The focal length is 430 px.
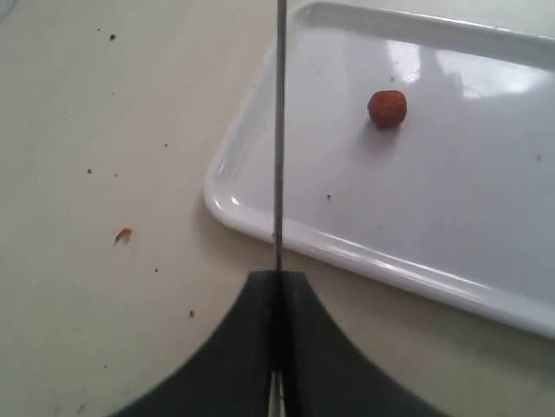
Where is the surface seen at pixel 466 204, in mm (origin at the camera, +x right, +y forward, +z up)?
(109, 247, -9)

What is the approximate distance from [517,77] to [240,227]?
0.671 feet

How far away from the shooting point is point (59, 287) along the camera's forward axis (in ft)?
0.831

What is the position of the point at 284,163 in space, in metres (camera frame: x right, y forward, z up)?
(0.005, 0.273, 0.016)

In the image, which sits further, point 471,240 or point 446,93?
point 446,93

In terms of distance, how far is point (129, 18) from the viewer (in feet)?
1.164

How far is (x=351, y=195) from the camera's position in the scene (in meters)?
0.258

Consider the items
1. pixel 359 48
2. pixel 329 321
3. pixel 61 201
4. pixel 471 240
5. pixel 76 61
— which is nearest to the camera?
pixel 329 321

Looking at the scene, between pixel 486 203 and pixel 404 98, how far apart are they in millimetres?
78

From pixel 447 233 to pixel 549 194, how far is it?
2.47 inches

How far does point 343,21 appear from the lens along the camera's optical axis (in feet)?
1.049

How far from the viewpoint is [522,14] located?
1.007ft

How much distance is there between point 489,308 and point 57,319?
232 mm

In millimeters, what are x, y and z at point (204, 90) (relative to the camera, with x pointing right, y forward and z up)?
(-52, 310, 71)

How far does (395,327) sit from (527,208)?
10.2cm

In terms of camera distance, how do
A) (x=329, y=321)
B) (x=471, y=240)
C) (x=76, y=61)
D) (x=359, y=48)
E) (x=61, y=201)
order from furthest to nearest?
(x=76, y=61)
(x=359, y=48)
(x=61, y=201)
(x=471, y=240)
(x=329, y=321)

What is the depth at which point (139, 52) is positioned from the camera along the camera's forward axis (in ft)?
1.100

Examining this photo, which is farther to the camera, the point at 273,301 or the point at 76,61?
the point at 76,61

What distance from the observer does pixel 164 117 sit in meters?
0.303

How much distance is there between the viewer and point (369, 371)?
0.072 m

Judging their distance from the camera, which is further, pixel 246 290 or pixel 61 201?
pixel 61 201

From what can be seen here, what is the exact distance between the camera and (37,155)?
0.986 ft

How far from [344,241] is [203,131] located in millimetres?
123
